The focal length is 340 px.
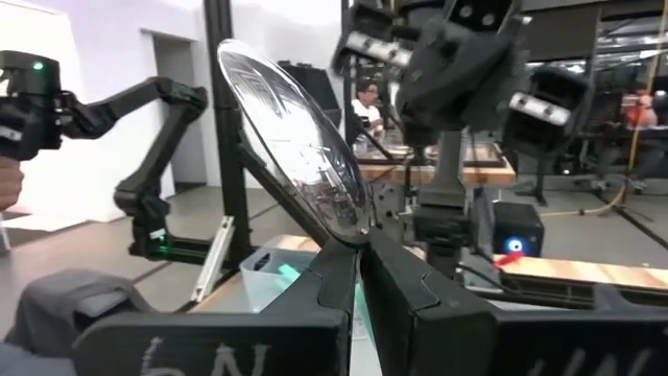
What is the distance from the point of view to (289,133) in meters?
0.09

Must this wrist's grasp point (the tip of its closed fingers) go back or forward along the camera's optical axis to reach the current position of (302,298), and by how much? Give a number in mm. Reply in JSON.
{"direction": "back", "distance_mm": 48}

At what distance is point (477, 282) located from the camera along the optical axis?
526 millimetres

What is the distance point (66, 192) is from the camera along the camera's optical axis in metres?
3.44

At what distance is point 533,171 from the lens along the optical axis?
13.165 ft

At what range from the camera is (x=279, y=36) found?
13.403 ft

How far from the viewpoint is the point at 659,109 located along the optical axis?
3307 mm

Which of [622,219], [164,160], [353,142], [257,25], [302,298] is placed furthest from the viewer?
[257,25]

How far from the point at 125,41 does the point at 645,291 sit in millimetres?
4268

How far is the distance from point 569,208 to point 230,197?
390.2 centimetres

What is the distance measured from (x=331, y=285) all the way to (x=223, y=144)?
1.779 feet

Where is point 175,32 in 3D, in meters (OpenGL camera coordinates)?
(-1.833, 1.783, -3.944)

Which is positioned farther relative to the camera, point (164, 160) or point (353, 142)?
point (353, 142)

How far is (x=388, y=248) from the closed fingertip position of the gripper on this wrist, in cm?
2.1

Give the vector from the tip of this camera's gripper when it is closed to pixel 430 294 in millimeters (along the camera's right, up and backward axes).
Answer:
(8, -3, 45)

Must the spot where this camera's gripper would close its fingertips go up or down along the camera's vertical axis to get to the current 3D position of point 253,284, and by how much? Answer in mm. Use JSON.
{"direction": "down", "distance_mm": 123}

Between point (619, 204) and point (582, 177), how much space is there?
0.47m

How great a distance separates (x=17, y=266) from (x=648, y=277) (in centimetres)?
362.7

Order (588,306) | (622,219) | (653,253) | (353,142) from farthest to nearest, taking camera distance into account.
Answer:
1. (622,219)
2. (653,253)
3. (353,142)
4. (588,306)

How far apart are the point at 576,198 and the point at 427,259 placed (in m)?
4.17

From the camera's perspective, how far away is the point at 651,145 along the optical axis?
10.769 ft

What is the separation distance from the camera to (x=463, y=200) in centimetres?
48.6

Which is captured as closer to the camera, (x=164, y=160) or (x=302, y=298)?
(x=302, y=298)

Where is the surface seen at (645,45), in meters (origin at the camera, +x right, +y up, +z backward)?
(3.265, 1.441, -3.473)

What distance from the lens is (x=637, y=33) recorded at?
11.394ft

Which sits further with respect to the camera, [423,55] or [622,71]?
[622,71]

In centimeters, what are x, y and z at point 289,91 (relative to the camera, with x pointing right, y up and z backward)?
(-1.2, 2.6, -9.6)
